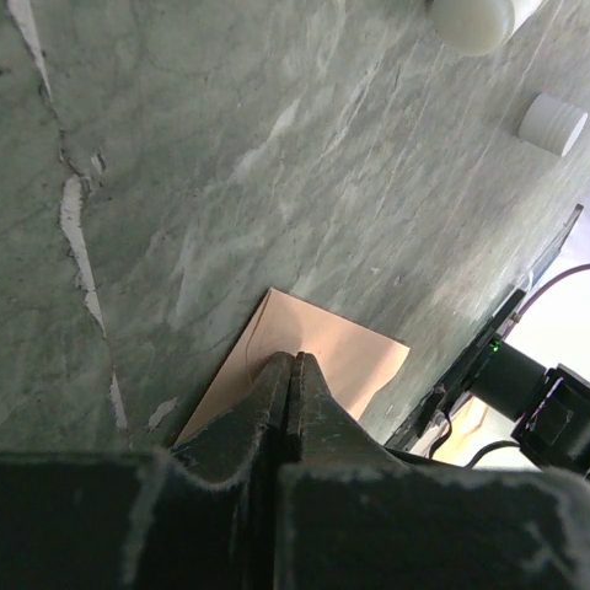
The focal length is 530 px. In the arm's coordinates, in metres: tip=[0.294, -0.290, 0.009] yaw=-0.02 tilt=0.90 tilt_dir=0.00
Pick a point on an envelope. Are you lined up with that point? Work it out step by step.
Envelope: at (360, 357)
Where the gripper would land if lowered straight down: (283, 353)
Gap right in the image ≈ 0.045 m
Gap up in the image ≈ -0.054 m
Image right, in the arm's axes = (cos(yaw), sin(yaw)) = (cos(-0.02), sin(-0.02)) = (1.000, -0.020)
Image up, in the arm's axes = (-sin(yaw), cos(yaw)) = (0.020, 1.000)
Move = gap right × image right + gap up × image up = 0.045 × (1.000, -0.020) + (-0.054) × (0.020, 1.000) = (0.044, -0.055) m
New position = tip + move = (0.294, -0.290) + (0.044, -0.055) = (0.338, -0.345) m
Length of the move = √(0.044² + (-0.055)²) = 0.070 m
Lined up (within 0.02 m)? 0.070 ≥ 0.02, so no
